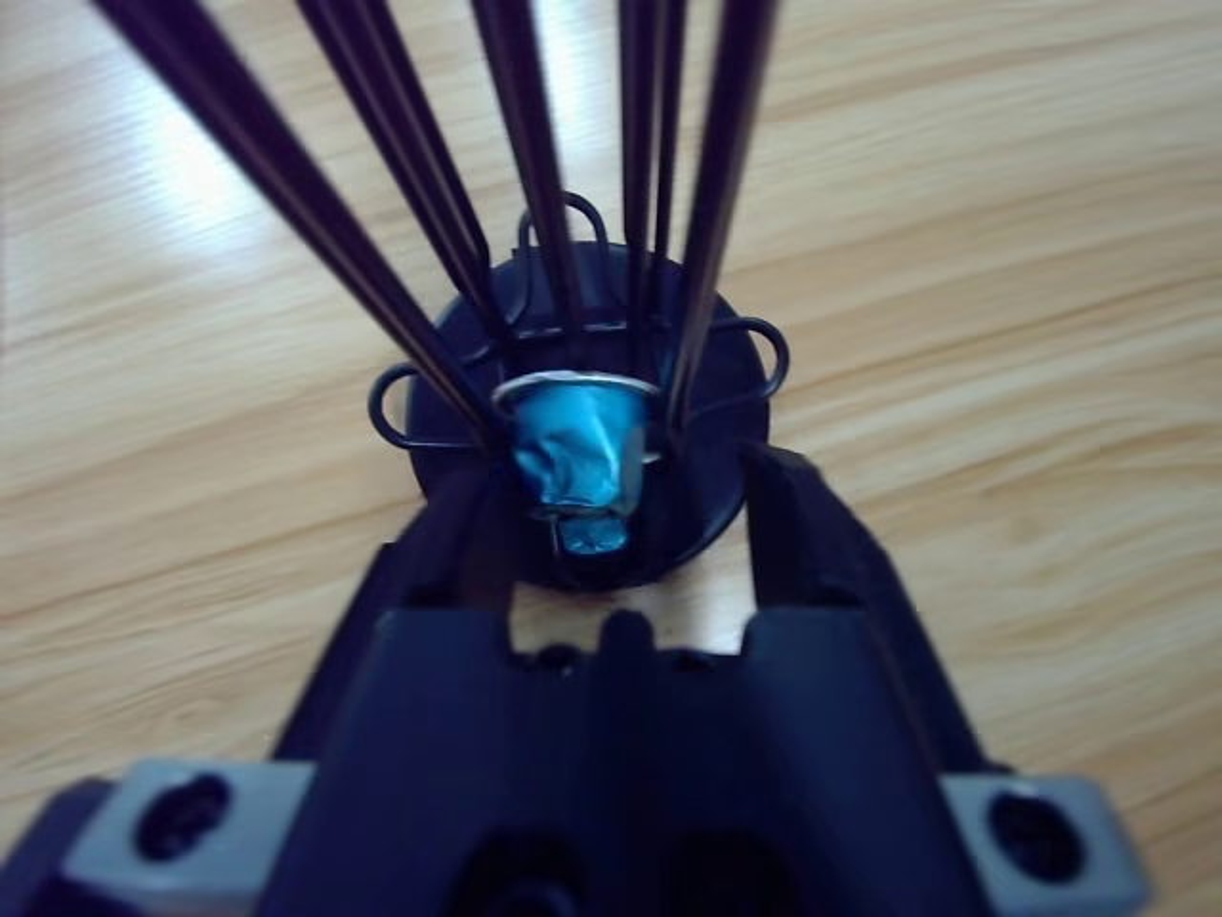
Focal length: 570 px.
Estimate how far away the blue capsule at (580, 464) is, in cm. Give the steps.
True span ≈ 2.8 cm
Edges: (514, 461), (642, 468)
Span in the image = √((642 - 514)² + (468 - 461)²) = 128 px
Distance from the camera = focal length · true span / span in the image = 570 · 2.8 / 128 = 12.5 cm
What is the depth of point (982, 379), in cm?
18.1
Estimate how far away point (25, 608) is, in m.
0.168
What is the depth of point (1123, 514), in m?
0.172
